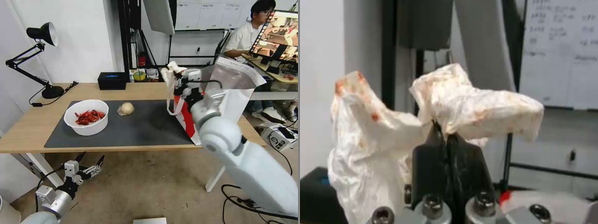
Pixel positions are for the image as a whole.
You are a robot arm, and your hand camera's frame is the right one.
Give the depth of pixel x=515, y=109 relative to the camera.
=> 14.6 centimeters from the camera.
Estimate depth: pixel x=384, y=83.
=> 84.4 centimeters or so.
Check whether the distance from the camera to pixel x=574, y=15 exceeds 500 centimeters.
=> no
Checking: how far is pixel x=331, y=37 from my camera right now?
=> 71.3 centimeters, roughly.
